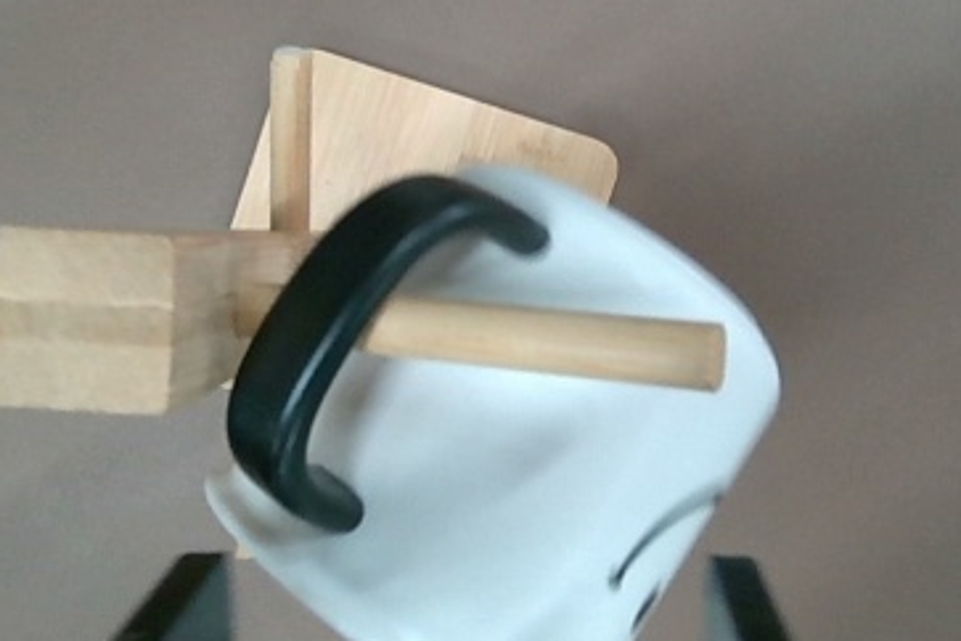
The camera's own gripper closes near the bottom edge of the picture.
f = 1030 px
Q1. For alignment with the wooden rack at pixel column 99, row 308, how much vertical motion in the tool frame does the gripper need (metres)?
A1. 0.056 metres up

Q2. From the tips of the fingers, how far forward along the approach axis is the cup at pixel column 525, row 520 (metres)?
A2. ~0.026 metres

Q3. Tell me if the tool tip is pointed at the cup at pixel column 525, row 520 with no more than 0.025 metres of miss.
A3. yes

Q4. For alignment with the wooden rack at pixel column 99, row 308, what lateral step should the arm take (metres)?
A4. 0.047 metres left

